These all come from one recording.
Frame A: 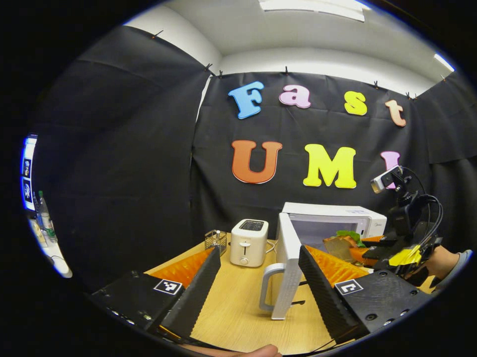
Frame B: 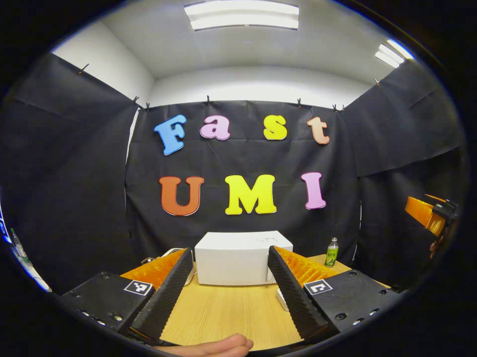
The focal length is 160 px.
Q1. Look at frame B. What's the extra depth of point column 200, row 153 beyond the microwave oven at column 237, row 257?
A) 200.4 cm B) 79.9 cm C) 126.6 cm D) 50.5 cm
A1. D)

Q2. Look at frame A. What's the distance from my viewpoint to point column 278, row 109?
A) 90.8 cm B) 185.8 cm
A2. A)

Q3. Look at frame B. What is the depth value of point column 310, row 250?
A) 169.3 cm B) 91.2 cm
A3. B)

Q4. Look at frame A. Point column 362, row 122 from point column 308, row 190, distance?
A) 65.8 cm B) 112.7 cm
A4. A)

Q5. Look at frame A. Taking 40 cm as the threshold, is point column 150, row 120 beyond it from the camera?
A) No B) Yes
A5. B)

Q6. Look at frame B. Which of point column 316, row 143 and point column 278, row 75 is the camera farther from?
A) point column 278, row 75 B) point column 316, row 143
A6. A)

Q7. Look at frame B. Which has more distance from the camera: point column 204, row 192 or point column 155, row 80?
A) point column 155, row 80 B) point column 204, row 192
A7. A)

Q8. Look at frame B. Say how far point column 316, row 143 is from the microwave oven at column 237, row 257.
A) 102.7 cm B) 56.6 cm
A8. A)

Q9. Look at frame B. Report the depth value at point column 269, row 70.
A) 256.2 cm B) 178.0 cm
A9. B)

